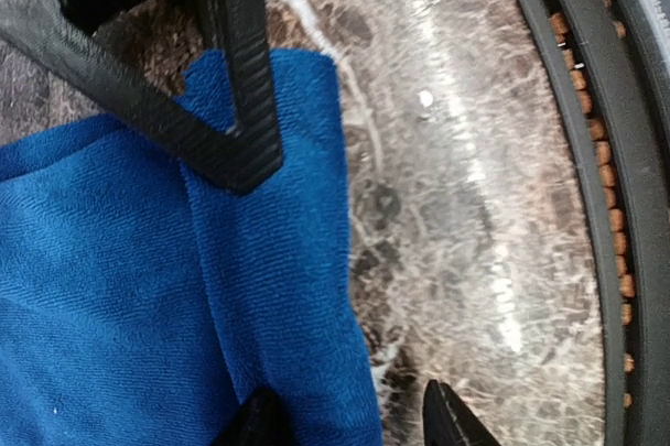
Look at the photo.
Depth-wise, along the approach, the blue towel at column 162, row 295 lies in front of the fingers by 19 mm.
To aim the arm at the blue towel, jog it 57 mm left and 20 mm up.
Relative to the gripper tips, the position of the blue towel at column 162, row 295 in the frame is higher.
